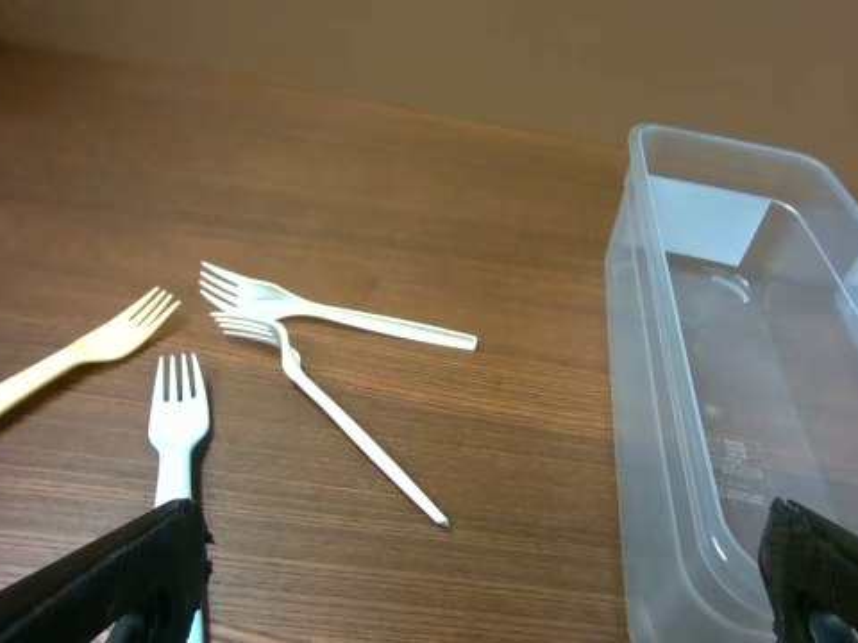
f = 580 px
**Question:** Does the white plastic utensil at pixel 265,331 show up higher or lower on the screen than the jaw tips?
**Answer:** Higher.

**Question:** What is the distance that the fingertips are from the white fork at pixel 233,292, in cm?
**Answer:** 29.8 centimetres.

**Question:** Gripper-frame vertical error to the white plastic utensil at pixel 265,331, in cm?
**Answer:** Down: 7.5 centimetres.

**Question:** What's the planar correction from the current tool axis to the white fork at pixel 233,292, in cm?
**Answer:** Left: 15.2 centimetres / down: 6.4 centimetres.

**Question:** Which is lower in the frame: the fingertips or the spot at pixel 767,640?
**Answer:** The spot at pixel 767,640.

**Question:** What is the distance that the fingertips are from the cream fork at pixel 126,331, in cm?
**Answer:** 28.9 centimetres.

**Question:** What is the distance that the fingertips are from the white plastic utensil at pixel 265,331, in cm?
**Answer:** 26.2 centimetres.

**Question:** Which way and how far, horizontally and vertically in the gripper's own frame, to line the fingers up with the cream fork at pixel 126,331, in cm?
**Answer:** Left: 19.3 centimetres / down: 6.7 centimetres.

